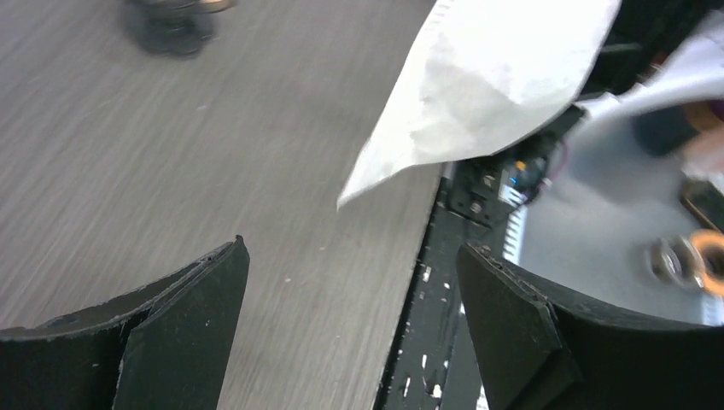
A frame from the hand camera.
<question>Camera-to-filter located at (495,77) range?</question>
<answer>119mm.</answer>
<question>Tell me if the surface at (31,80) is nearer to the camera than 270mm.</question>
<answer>No.</answer>
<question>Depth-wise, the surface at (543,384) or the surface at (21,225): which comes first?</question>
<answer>The surface at (543,384).</answer>
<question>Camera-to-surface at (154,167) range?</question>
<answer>373mm.</answer>
